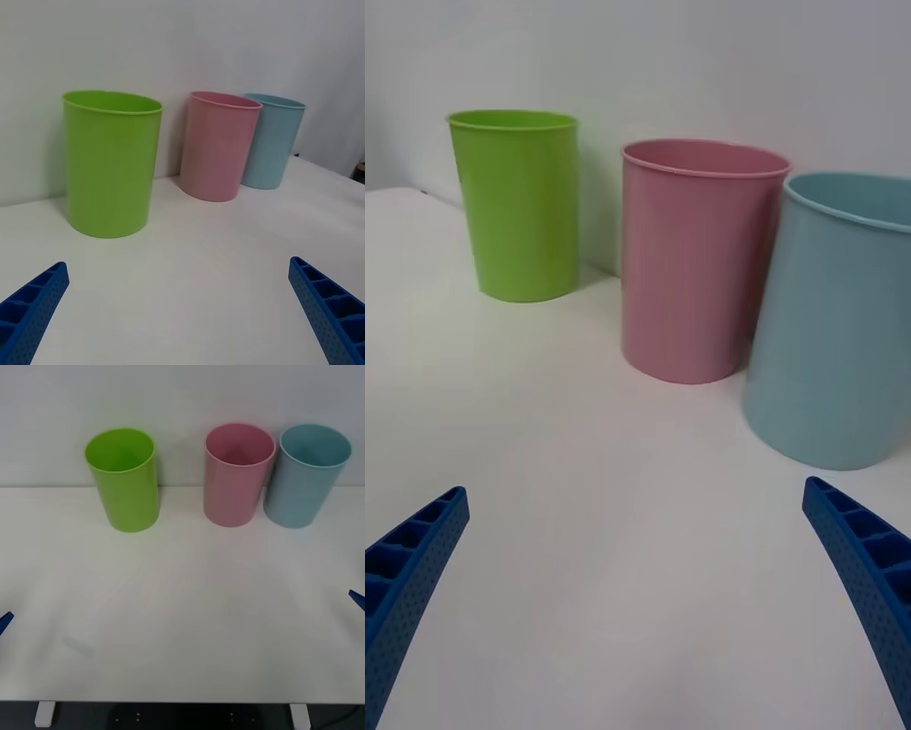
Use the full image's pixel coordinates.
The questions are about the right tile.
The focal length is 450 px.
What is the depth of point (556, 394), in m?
0.467
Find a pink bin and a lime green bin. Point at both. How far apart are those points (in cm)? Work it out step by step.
Pink bin: pixel (694, 257), depth ≈ 40.6 cm
Lime green bin: pixel (518, 202), depth ≈ 54.4 cm
Offset in the image plane ≈ 22.1 cm
Depth offset = 54.4 - 40.6 = 13.8 cm
Straight-line distance = √(offset in the image plane² + depth offset²) = √(22.1² + 13.8²) = 26.1 cm
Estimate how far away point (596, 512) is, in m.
0.352
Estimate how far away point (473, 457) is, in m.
0.393
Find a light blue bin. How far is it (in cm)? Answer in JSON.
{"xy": [849, 320], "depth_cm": 31.2}
